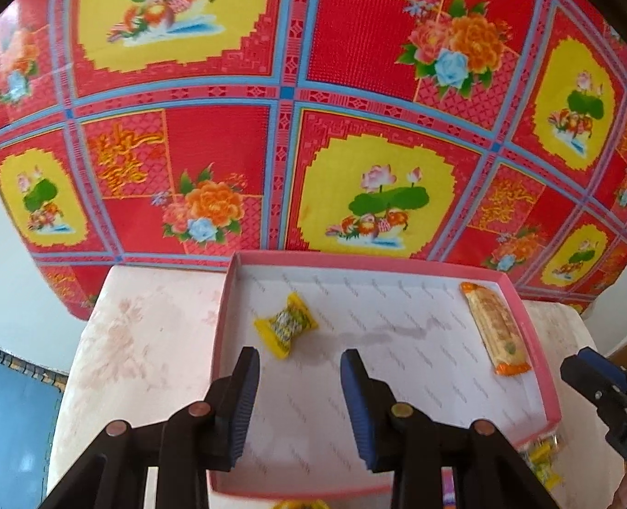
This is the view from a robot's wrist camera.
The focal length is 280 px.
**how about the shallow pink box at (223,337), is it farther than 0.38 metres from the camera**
No.

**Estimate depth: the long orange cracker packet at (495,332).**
Roughly 21.2 centimetres.

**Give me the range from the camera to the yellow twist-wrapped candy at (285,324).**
Roughly 18.9 centimetres.

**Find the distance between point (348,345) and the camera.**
Roughly 20.5 centimetres.

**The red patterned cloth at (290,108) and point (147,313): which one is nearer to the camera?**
The red patterned cloth at (290,108).

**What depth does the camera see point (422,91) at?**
Roughly 14.2 centimetres.

